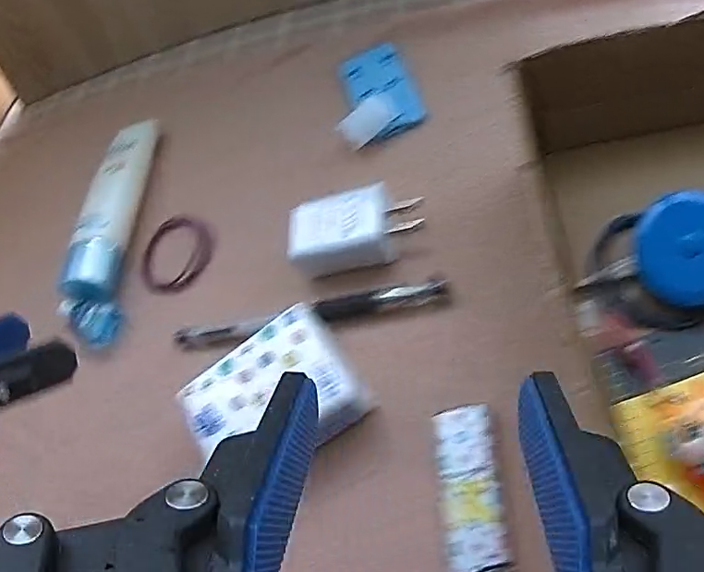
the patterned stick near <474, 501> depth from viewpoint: 19.4 centimeters
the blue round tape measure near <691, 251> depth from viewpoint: 19.1 centimeters
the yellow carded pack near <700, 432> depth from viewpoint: 15.7 centimeters
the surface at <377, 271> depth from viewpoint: 26.7 centimeters
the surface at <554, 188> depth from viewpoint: 24.7 centimeters
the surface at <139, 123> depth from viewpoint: 41.3 centimeters
